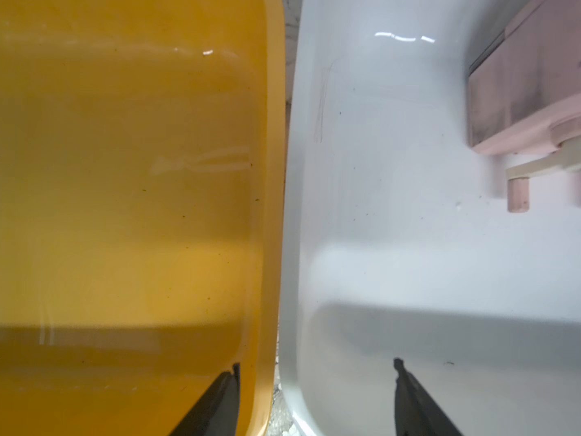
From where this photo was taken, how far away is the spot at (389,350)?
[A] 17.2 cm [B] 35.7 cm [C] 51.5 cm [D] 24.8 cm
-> [A] 17.2 cm
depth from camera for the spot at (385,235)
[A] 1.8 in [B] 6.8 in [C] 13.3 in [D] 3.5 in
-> [B] 6.8 in
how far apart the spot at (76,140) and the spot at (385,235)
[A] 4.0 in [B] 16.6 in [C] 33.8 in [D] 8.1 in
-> [D] 8.1 in
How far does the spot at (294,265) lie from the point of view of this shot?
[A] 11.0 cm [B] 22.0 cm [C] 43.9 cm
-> [A] 11.0 cm
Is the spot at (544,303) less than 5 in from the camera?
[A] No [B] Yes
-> [A] No
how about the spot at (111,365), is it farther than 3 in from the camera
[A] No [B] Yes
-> [B] Yes
